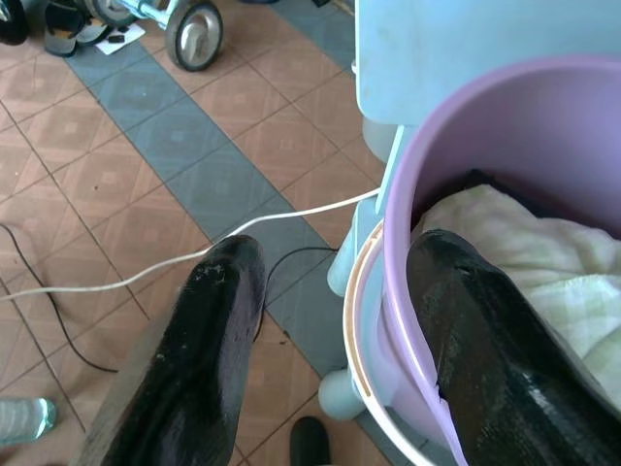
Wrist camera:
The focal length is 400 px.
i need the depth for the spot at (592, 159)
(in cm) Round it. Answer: 35 centimetres
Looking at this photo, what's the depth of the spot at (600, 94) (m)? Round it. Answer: 0.30 metres
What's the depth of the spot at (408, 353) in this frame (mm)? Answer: 194 millimetres
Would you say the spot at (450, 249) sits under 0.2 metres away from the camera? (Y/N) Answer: Y
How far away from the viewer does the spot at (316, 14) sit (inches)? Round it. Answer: 45 inches
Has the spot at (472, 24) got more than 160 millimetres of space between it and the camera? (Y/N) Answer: Y
